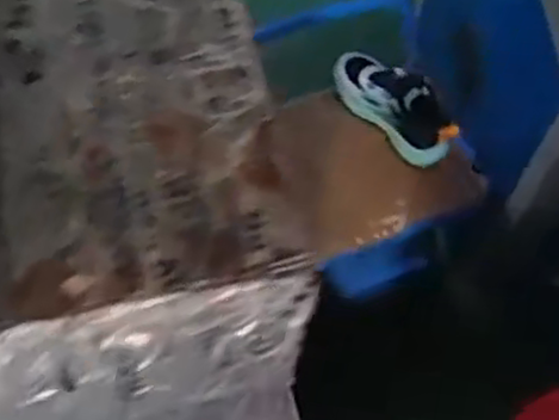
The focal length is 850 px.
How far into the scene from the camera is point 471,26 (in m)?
1.323

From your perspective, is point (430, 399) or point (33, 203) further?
point (430, 399)

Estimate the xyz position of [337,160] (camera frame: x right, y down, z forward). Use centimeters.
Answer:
(8.7, -7.4, 128.7)

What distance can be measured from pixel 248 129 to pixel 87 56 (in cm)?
11.8

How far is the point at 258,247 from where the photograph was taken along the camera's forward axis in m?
0.464

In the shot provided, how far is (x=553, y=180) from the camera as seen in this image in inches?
43.84

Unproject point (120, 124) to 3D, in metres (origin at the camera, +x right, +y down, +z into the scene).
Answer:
(-0.096, -0.052, 0.508)

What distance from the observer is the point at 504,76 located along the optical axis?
1376 millimetres

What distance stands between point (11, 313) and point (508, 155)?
115.1 cm

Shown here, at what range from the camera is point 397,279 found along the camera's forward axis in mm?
1565

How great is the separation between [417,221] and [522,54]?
33.2cm

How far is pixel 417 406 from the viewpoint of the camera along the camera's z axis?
1.698 m

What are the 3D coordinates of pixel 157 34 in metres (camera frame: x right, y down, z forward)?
(-0.078, -0.113, 0.542)

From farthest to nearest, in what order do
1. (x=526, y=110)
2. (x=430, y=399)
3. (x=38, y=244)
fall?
(x=430, y=399) > (x=526, y=110) > (x=38, y=244)

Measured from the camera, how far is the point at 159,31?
54.3cm

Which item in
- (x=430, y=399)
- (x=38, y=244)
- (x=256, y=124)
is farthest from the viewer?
(x=430, y=399)

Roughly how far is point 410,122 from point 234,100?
2.481 ft

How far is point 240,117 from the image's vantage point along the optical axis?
0.508 metres

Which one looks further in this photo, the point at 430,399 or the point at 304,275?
the point at 430,399

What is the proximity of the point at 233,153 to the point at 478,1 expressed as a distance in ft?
2.966

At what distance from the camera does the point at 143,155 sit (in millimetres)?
494

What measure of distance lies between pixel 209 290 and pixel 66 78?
0.170m

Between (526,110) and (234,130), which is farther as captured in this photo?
(526,110)
